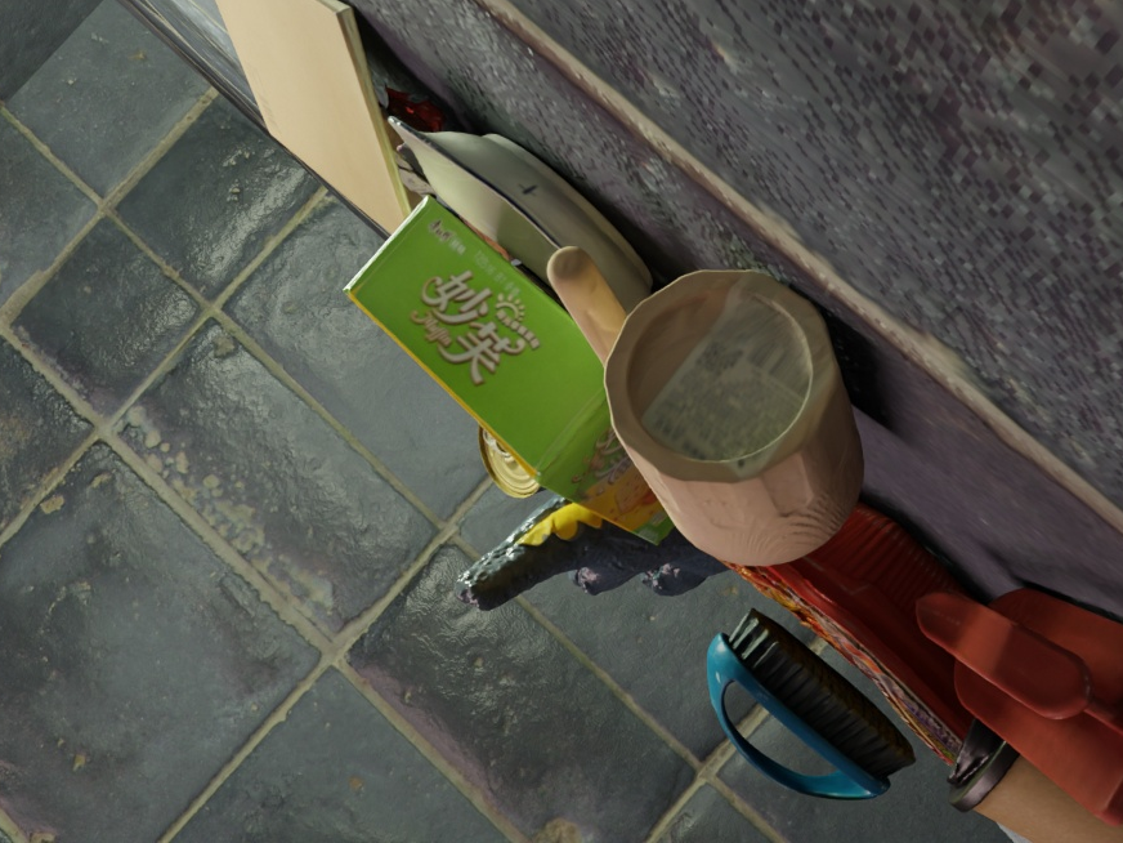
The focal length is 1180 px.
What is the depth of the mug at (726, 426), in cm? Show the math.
Opposite edges: (580, 249), (716, 559)
Actual size ≈ 12.7 cm
Size in pixels = √((716 - 580)² + (559 - 249)²) = 339 px
Distance = focal length × actual size / size in pixels = 1180 × 12.7 / 339 = 44.2 cm
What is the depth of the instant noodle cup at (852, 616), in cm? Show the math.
Opposite edges: (734, 564), (953, 763)
Actual size ≈ 17.1 cm
Size in pixels = √((953 - 734)² + (763 - 564)²) = 296 px
Distance = focal length × actual size / size in pixels = 1180 × 17.1 / 296 = 68.2 cm
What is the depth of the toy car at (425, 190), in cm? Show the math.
Opposite edges: (400, 145), (511, 262)
Actual size ≈ 10.8 cm
Size in pixels = √((511 - 400)² + (262 - 145)²) = 161 px
Distance = focal length × actual size / size in pixels = 1180 × 10.8 / 161 = 79.2 cm
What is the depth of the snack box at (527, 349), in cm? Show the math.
Opposite edges: (388, 237), (670, 527)
Actual size ≈ 22.4 cm
Size in pixels = √((670 - 388)² + (527 - 237)²) = 405 px
Distance = focal length × actual size / size in pixels = 1180 × 22.4 / 405 = 65.3 cm
